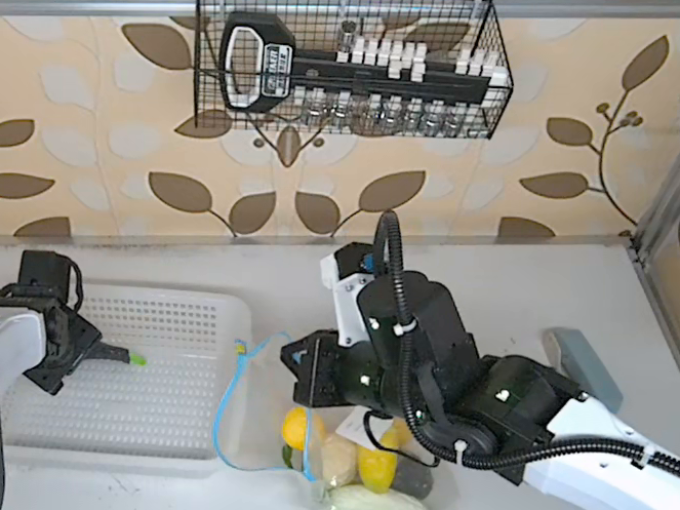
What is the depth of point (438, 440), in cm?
55.4
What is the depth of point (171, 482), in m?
0.969
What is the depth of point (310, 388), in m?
0.652
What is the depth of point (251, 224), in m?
1.250
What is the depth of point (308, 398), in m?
0.653
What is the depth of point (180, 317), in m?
1.044
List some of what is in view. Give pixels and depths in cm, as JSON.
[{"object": "clear zip top bag", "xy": [361, 470], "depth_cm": 88.9}, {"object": "white garlic toy", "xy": [340, 464], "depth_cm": 89.4}, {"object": "grey blue box", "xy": [571, 354], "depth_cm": 102.4}]
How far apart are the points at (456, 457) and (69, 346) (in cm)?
51.1
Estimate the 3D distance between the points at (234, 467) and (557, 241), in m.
0.776
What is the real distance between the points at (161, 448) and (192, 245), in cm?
37.8
